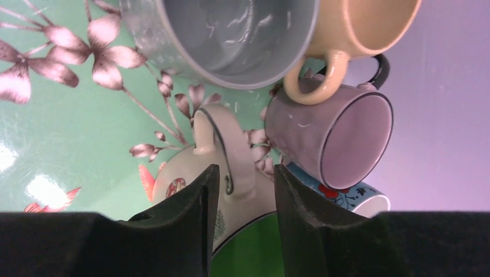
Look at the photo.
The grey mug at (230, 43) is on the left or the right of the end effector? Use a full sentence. Relative to the end effector, the grey mug at (230, 43) falls on the left.
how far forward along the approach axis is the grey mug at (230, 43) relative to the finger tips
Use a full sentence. Looking down the gripper's axis, the fingertips are behind the grey mug at (230, 43) by 11.1 cm.
